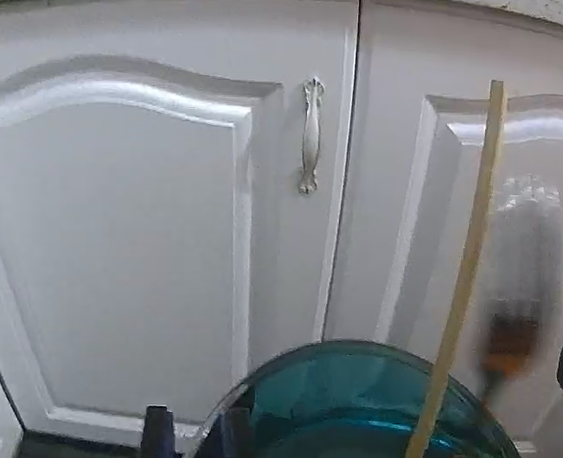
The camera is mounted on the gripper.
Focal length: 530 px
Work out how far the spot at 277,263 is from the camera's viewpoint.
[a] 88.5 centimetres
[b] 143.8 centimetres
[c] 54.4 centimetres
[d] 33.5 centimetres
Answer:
[c] 54.4 centimetres
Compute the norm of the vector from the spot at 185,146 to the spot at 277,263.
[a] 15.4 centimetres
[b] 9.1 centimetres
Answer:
[a] 15.4 centimetres
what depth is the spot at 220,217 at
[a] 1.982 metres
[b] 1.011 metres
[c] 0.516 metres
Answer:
[c] 0.516 metres
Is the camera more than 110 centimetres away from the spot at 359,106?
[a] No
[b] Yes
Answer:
[a] No
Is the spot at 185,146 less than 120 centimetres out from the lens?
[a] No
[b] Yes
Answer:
[b] Yes
